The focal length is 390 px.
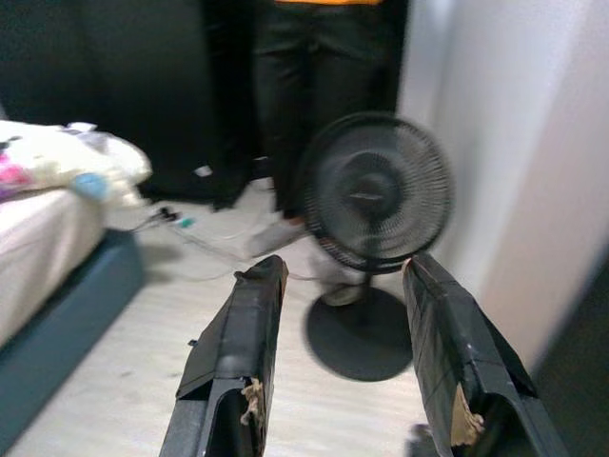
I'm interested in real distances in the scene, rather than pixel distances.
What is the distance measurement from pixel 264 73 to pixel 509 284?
83.4 cm

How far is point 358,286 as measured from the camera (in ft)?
3.777

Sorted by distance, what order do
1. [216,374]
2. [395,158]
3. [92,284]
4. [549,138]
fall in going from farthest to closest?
[92,284], [395,158], [549,138], [216,374]

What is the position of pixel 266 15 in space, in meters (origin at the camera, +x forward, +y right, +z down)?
(1.018, -0.101, -0.545)

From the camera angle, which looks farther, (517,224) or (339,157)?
(339,157)

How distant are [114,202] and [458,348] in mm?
1047

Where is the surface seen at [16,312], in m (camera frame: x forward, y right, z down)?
(0.807, -0.603, 0.188)

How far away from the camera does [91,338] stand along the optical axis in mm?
1064

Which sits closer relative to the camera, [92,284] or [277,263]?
[277,263]

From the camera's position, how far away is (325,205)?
858mm

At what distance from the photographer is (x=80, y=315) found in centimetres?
99.8

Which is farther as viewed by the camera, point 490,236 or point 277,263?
point 490,236

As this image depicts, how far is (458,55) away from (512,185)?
48.8 cm

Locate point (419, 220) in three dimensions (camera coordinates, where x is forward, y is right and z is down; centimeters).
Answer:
(78.5, 23.1, -0.5)

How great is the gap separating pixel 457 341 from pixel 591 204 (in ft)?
1.806

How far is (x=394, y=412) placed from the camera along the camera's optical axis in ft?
2.965

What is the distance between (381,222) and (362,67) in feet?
1.535

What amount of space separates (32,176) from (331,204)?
675 millimetres

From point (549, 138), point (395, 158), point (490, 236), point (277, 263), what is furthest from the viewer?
point (395, 158)

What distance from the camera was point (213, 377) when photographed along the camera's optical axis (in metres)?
0.064

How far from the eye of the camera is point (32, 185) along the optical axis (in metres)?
0.876

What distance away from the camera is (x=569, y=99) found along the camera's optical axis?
44.1cm

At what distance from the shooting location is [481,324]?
0.242 feet
